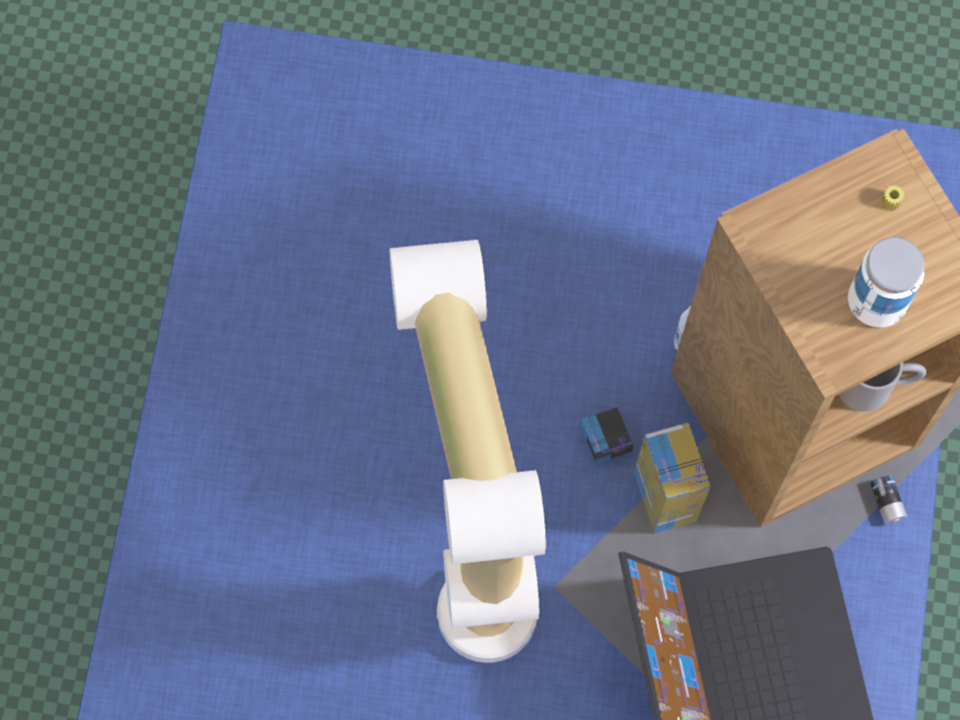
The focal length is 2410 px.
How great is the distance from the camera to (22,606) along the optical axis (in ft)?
13.439

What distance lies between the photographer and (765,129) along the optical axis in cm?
355.9

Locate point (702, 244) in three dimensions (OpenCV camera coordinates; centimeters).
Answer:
(32.3, -16.7, 349.5)

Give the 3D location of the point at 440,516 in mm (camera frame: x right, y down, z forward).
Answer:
(-55, 217, 3347)

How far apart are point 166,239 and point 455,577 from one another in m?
1.430

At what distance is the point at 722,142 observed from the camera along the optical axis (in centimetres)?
355.0

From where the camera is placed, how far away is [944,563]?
4164 mm

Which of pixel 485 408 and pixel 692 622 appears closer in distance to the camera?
pixel 485 408

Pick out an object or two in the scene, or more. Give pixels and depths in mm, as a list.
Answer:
- battery (888,500): 3337 mm
- gear (895,195): 2905 mm

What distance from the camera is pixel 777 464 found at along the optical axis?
3133 millimetres

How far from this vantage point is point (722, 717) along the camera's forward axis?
3250 millimetres

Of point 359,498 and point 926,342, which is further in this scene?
point 359,498

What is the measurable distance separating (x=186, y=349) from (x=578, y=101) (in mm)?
688

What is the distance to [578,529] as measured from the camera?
334.6cm

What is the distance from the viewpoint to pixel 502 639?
3255 mm

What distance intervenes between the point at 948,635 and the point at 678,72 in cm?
114.7

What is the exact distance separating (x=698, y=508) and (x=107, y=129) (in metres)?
1.608
